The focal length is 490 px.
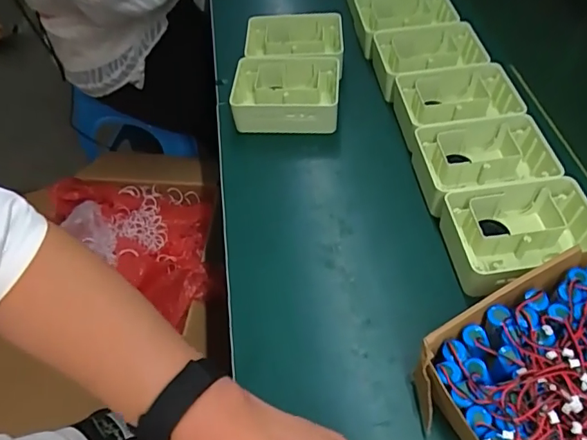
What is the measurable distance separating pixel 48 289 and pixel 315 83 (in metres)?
0.46

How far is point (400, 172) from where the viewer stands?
2.115 ft

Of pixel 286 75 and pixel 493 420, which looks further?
pixel 286 75

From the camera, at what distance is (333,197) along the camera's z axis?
23.78 inches

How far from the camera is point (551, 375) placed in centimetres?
36.3

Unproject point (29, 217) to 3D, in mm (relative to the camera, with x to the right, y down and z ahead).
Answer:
(-202, -2, 376)

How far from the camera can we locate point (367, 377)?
1.510 feet

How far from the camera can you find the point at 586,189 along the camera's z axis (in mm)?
523

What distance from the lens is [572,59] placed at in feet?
3.72

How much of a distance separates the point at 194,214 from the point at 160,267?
0.16m

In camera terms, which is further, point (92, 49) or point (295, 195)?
point (92, 49)

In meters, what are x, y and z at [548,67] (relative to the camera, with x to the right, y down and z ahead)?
(0.593, -0.356, 1.143)

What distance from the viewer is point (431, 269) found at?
541mm

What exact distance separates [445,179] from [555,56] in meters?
0.76

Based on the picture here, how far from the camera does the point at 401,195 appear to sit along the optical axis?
0.62 metres

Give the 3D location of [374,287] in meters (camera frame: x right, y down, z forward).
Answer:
(0.086, 0.072, 0.519)

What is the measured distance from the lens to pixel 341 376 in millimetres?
467

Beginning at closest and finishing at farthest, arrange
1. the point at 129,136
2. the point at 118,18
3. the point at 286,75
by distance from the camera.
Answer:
the point at 286,75, the point at 118,18, the point at 129,136

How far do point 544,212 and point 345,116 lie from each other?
295mm

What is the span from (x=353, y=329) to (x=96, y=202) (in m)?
0.82

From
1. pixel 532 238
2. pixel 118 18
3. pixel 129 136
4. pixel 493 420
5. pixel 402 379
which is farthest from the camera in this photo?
pixel 129 136

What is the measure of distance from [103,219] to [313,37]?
0.65 metres

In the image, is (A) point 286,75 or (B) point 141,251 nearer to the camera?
(A) point 286,75
